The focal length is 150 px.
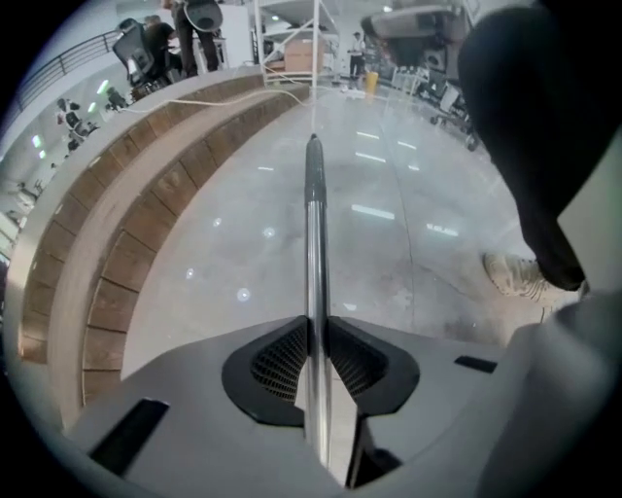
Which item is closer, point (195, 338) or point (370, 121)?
point (195, 338)

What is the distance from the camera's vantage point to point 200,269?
0.20 meters

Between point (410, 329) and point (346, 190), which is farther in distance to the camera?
point (346, 190)

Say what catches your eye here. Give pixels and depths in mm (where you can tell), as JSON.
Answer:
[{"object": "broom", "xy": [314, 225]}, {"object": "wooden steps", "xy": [146, 233]}, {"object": "floor", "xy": [409, 262], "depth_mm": 225}]

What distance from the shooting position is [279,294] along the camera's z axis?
0.19m

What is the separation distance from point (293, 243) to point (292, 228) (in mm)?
30

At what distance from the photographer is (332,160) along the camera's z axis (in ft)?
1.09

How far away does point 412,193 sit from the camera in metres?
0.31

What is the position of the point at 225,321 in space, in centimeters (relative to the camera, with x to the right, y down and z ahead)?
(-11.7, 9.5, 16.8)

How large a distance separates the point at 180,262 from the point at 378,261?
32.8 centimetres

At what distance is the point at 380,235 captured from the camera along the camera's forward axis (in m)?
0.24

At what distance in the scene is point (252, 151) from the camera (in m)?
0.34

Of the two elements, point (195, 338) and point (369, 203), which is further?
point (369, 203)

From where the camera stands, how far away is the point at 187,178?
0.23 metres

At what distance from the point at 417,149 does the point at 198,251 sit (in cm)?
74.9

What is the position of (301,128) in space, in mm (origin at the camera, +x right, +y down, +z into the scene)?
(-41, -417, 419)

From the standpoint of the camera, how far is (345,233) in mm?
241

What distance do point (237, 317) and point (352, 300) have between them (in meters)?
0.16
